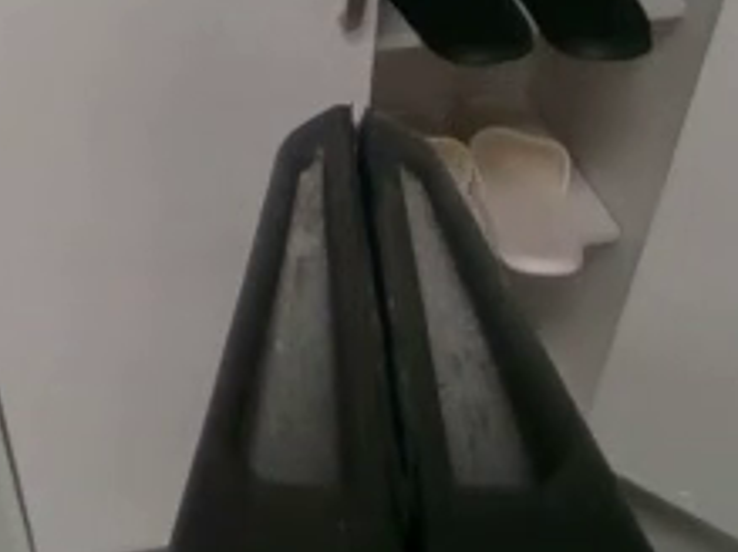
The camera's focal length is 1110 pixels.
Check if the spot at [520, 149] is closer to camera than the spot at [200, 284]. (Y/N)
N

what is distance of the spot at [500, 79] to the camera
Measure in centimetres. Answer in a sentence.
It's roughly 112.7cm from the lens.

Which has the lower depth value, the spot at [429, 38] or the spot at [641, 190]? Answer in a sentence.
Pretty sure it's the spot at [429, 38].

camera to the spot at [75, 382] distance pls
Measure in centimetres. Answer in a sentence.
Its depth is about 81.9cm.

